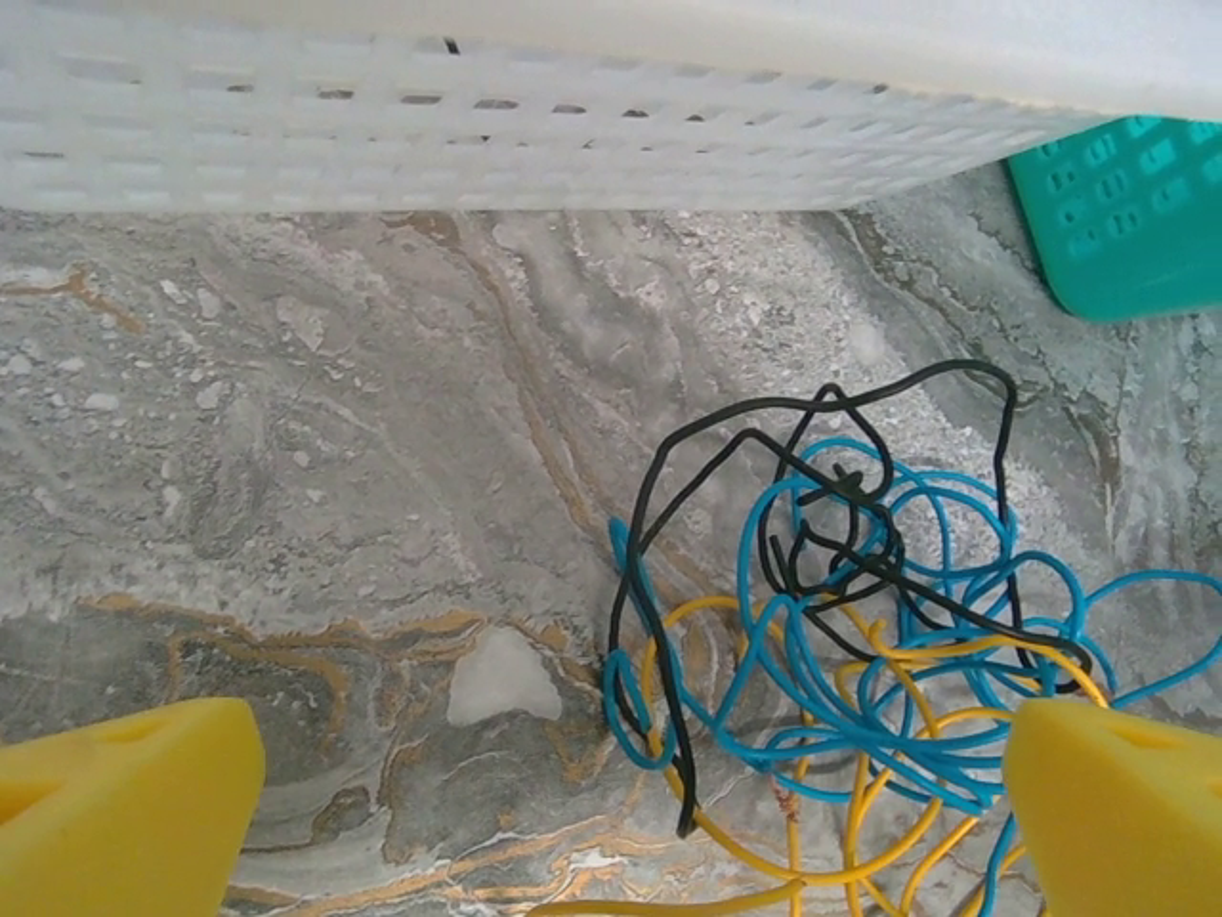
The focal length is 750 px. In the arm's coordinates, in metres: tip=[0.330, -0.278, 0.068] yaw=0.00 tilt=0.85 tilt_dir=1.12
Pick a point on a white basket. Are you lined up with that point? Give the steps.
White basket: at (184, 104)
Spot straight below the gripper: (507, 723)
Error right in the image ≈ -0.059 m
Error up in the image ≈ 0.070 m
Image right, in the arm's axes = (cos(yaw), sin(yaw)) = (cos(0.00), sin(0.00)) = (1.000, 0.000)
Image up, in the arm's axes = (-sin(yaw), cos(yaw)) = (0.000, 1.000)
Move = error right * image right + error up * image up = -0.059 * (1.000, 0.000) + 0.070 * (0.000, 1.000) = (-0.059, 0.070) m
Target = tip + move = (0.330, -0.278) + (-0.059, 0.070) = (0.271, -0.208) m
Distance to move = sqrt((-0.059)^2 + 0.070^2) = 0.092 m
Lined up (within 0.02 m)? 0.092 >= 0.02, so no
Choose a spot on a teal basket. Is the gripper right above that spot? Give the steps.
Teal basket: at (1121, 199)
Spot straight below the gripper: (507, 723)
Error right in the image ≈ 0.154 m
Error up in the image ≈ 0.133 m
Image right, in the arm's axes = (cos(yaw), sin(yaw)) = (cos(0.00), sin(0.00)) = (1.000, 0.000)
Image up, in the arm's axes = (-sin(yaw), cos(yaw)) = (0.000, 1.000)
Move = error right * image right + error up * image up = 0.154 * (1.000, 0.000) + 0.133 * (0.000, 1.000) = (0.154, 0.133) m
Target = tip + move = (0.330, -0.278) + (0.154, 0.133) = (0.484, -0.145) m
Distance to move = sqrt(0.154^2 + 0.133^2) = 0.203 m
Lined up (within 0.02 m)? 0.203 >= 0.02, so no
